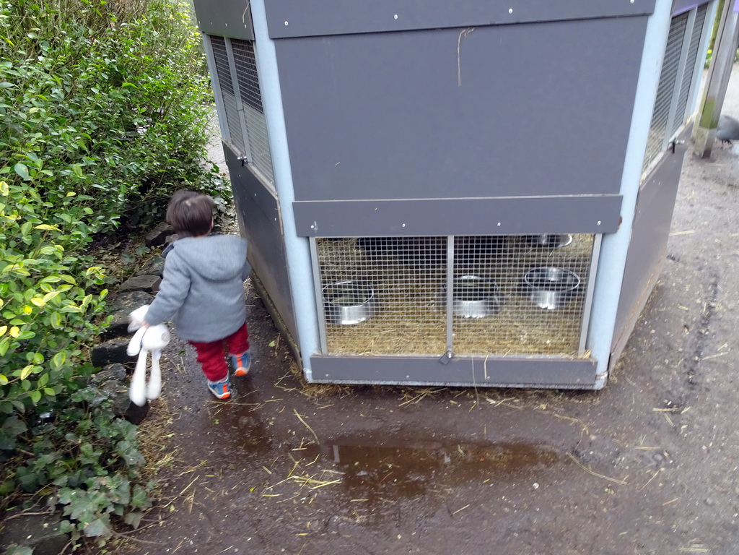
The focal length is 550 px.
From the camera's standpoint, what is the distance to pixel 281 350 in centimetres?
394

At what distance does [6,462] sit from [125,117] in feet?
11.0

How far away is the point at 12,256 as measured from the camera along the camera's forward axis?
2.11 m

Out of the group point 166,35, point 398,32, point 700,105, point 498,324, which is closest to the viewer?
point 398,32

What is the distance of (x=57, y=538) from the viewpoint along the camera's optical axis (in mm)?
2395

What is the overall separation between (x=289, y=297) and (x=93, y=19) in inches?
147

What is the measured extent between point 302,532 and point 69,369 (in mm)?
1316

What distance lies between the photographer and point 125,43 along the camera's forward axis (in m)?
5.02

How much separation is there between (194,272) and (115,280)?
185 cm

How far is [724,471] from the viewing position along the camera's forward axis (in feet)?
9.00

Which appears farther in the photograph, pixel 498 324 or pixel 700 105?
pixel 700 105

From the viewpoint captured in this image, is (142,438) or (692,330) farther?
(692,330)

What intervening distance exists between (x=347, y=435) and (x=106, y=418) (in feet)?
4.20

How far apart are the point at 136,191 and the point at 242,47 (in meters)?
2.57

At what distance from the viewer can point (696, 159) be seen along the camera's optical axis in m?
7.52

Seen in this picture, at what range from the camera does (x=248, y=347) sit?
3557 mm

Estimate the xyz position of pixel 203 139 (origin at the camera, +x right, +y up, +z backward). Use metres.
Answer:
(-1.88, 1.56, -6.25)

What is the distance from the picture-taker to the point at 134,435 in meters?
2.86

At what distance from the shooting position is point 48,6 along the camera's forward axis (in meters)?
4.34

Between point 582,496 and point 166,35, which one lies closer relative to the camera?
point 582,496

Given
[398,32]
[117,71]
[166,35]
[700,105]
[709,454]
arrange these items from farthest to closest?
1. [700,105]
2. [166,35]
3. [117,71]
4. [709,454]
5. [398,32]

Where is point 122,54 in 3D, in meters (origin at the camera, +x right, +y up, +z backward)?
(-2.32, 2.09, -5.17)

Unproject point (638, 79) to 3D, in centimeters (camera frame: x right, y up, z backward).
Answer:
(114, 84, -234)
